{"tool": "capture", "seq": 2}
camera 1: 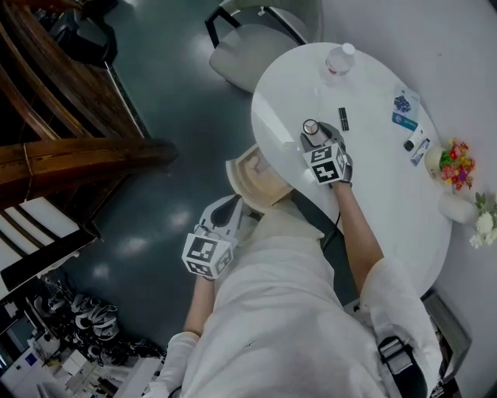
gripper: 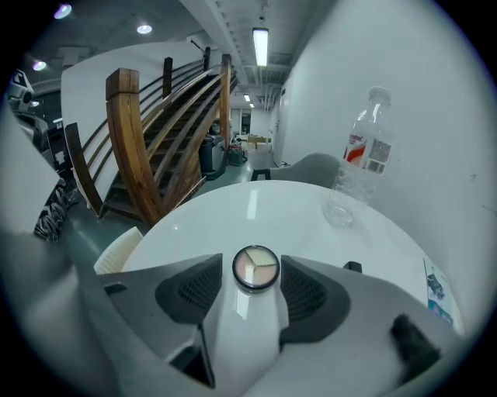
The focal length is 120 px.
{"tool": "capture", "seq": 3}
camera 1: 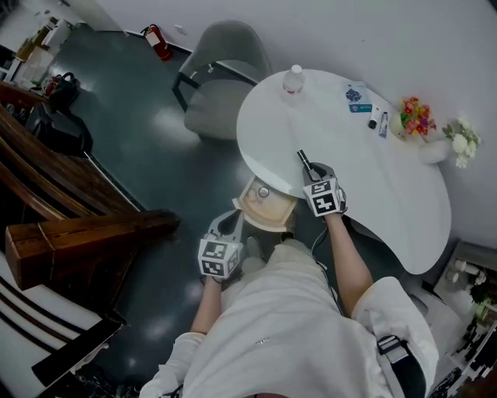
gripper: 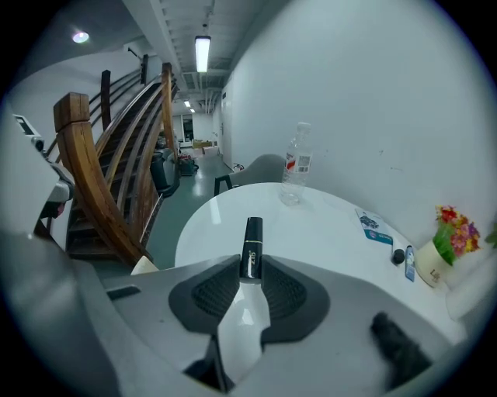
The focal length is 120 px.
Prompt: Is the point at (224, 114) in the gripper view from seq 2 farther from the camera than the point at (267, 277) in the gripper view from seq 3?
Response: yep

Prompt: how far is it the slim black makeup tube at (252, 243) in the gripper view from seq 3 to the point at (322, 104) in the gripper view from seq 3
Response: 68.4 cm

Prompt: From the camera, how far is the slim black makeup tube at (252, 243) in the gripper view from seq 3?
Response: 12.2 cm

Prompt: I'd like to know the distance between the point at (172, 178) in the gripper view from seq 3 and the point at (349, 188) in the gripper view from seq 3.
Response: 224.9 cm

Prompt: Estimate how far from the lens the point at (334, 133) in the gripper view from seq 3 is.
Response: 42.7 cm

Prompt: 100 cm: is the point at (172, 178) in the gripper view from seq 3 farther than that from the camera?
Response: yep

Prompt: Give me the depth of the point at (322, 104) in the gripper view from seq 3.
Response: 43.0 cm

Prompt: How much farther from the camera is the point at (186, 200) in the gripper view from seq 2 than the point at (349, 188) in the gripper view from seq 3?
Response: 98.2 cm

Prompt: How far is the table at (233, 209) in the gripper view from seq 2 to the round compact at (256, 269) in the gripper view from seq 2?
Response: 12.3 cm

